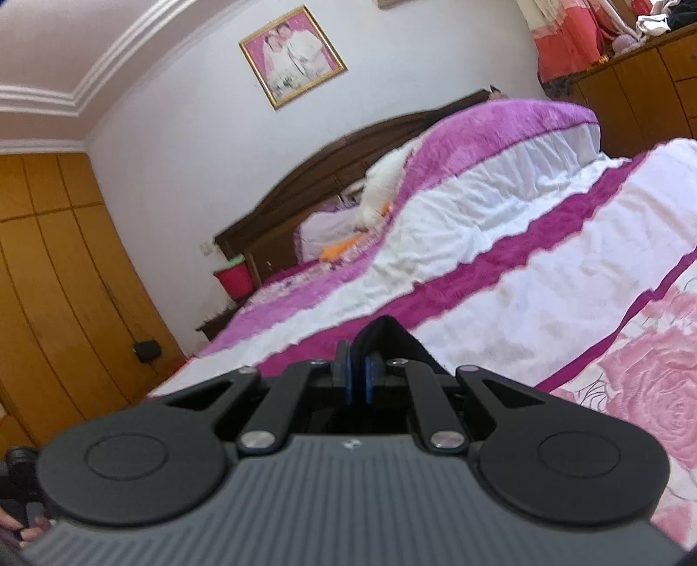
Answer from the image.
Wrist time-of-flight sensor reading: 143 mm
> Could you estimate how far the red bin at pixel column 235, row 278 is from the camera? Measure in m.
2.07 metres
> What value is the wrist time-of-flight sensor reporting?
The wrist time-of-flight sensor is reporting 143 mm.
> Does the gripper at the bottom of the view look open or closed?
The gripper looks open, with its two jaws spread apart.
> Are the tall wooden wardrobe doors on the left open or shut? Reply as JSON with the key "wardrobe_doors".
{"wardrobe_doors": "shut"}
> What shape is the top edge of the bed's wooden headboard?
A curved arch
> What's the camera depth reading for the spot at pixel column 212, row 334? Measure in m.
1.99 metres
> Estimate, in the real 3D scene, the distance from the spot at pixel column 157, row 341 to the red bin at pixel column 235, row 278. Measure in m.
1.02 metres
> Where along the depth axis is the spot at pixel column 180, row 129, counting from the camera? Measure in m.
2.08 metres
